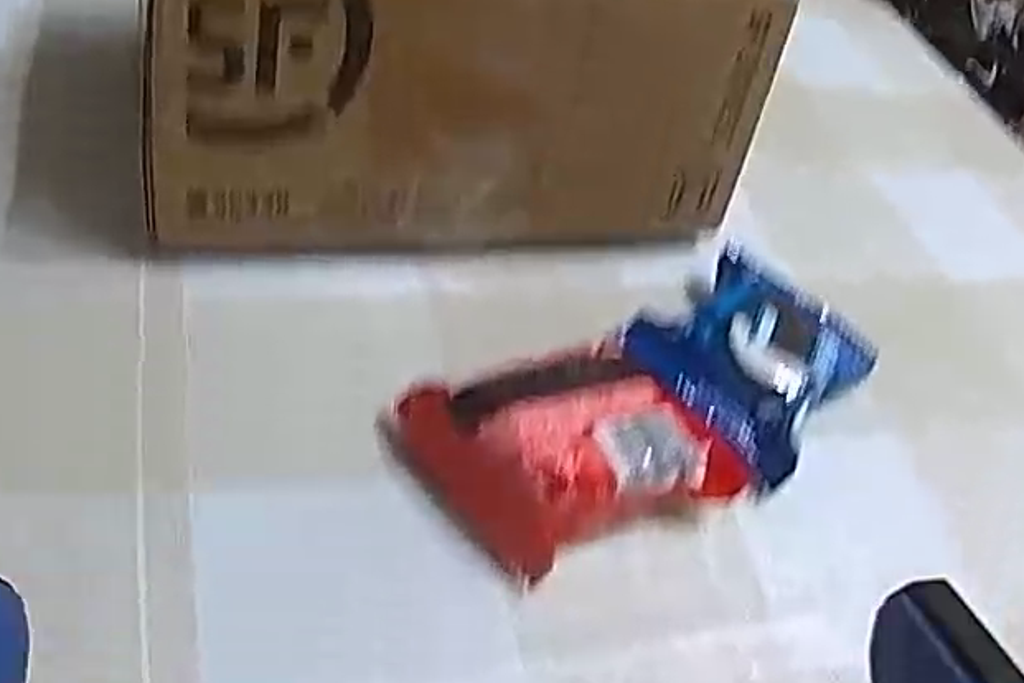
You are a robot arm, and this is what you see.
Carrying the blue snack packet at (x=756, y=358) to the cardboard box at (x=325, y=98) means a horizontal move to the left in the frame.
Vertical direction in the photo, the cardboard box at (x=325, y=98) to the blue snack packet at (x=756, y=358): down.
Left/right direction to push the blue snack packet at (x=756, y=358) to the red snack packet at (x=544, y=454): left.
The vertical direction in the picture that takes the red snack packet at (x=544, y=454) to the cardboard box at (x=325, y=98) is up.
